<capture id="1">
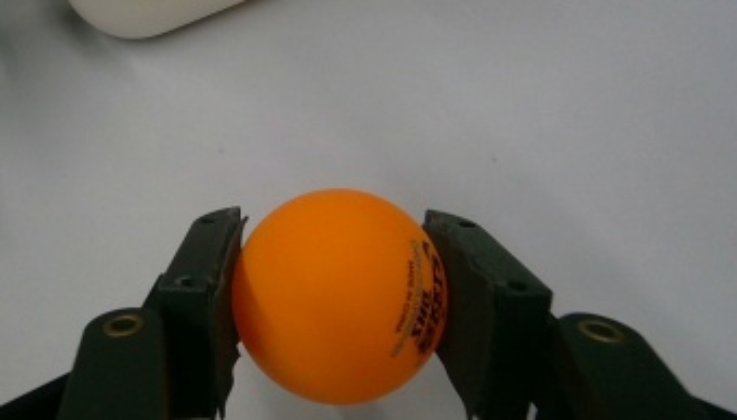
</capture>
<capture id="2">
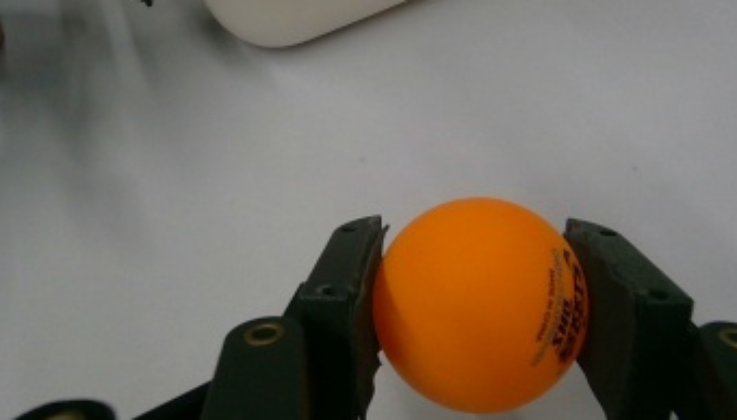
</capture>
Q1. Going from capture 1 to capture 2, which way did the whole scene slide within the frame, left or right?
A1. Right

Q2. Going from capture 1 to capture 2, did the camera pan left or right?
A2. Left

